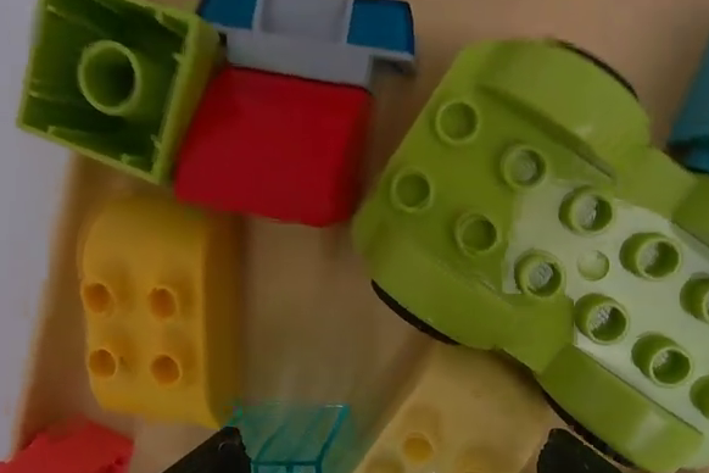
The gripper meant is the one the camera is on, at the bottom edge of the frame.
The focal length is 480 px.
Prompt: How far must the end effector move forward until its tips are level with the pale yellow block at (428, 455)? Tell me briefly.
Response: 1.3 cm.

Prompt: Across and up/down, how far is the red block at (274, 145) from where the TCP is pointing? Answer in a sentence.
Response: Jog 2.3 cm to the left and 5.6 cm up.

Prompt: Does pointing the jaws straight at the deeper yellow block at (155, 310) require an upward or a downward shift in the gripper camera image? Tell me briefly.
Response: Up in the wrist-cam view.

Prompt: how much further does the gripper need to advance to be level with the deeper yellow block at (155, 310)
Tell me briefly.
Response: 2.9 cm.

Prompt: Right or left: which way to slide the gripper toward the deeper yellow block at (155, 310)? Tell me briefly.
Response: Left, as far as I can tell.

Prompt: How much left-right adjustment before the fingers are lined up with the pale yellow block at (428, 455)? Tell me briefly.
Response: 0.9 cm to the right or so.

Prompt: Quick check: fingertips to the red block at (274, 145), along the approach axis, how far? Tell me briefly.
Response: About 2.7 cm.

